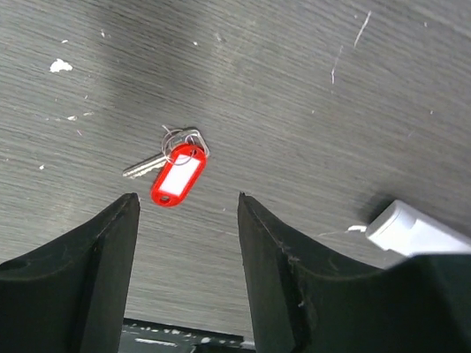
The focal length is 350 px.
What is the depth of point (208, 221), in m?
0.24
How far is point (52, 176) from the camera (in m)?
0.20
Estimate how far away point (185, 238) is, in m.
0.24
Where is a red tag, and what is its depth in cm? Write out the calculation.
Location: (174, 182)
Edge pixels: (164, 167), (193, 184)
Size in pixels = √((193 − 164)² + (184 − 167)²) = 34 px
Real size ≈ 2.1 cm
Distance from the camera = focal length × real size ÷ size in pixels = 350 × 2.1 ÷ 34 = 21.6 cm
